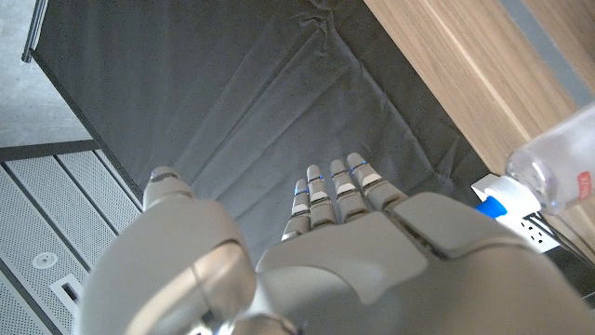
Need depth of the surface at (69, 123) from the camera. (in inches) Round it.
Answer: It's 49in away.
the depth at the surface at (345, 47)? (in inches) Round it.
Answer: Around 18in.
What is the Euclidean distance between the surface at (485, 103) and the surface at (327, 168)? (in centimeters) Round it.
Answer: It's about 31cm.
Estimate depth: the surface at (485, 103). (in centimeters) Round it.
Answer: Depth: 30cm.
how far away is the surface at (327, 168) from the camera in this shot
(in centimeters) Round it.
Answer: I'd say 53cm.
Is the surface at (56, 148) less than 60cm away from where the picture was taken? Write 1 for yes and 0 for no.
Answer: 0
